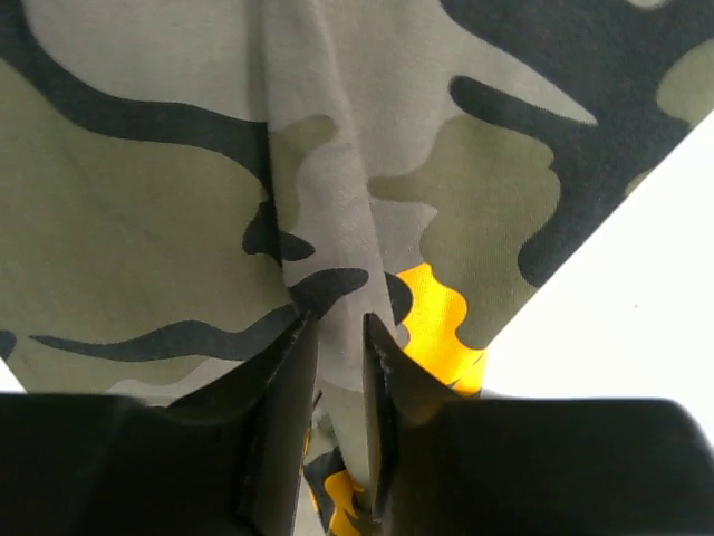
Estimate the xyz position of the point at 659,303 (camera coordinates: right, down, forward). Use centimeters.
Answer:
(15.2, 1.4, 21.7)

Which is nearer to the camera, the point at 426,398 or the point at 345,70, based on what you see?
the point at 426,398

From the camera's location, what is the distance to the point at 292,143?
0.415 ft

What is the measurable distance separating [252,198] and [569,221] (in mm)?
107

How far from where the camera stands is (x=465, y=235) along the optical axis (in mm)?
158

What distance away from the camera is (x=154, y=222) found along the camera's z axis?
0.141m

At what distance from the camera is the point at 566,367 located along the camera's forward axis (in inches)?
9.06

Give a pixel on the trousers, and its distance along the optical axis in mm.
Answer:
[135,201], 136 mm

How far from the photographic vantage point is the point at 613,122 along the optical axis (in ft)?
0.430

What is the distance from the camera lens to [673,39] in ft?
0.390

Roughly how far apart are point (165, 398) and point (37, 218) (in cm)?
8.6

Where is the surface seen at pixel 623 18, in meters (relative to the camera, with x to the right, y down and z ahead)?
(0.073, -0.071, 0.119)

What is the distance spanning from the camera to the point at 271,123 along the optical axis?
12.6 cm

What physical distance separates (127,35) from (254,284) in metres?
0.085

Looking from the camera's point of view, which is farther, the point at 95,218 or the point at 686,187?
the point at 686,187

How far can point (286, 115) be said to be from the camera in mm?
124

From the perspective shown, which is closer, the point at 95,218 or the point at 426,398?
the point at 426,398

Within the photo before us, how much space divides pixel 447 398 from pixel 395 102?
9.1cm
